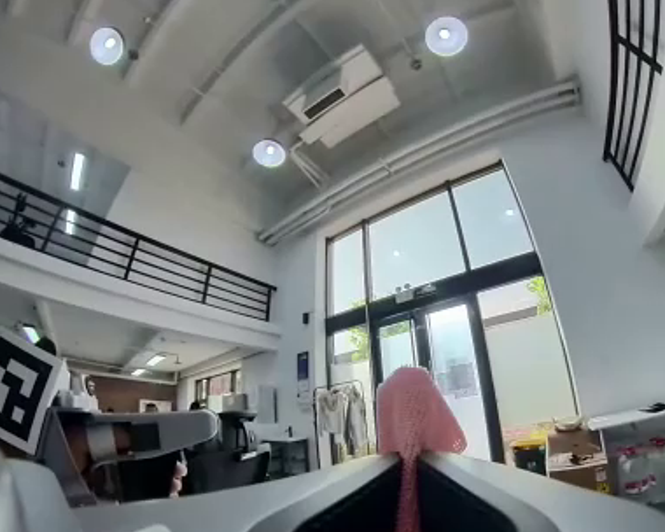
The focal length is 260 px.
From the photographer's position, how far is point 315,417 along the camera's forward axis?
11.538ft

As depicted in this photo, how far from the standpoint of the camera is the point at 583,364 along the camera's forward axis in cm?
160.5

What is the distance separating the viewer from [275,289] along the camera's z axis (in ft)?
17.953

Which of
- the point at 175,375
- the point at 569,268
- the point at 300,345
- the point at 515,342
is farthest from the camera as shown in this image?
the point at 175,375

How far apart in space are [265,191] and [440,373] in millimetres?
5157

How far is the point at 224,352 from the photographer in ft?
19.243

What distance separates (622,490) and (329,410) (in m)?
3.360

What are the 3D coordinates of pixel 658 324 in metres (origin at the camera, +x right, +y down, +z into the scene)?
(2.862, 0.351, 1.203)

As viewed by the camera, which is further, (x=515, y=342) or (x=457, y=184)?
(x=457, y=184)

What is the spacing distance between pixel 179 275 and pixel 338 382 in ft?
9.947

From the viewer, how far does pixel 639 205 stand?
58.55 inches

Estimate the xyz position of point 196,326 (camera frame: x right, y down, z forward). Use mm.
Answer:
(-2107, 836, 4045)

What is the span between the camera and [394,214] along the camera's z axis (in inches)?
177.07

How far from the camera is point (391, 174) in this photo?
417.2 cm

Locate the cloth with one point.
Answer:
(415, 408)

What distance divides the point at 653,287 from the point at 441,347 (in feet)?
8.151

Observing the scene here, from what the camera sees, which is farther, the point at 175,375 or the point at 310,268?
the point at 175,375

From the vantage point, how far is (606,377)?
1403mm
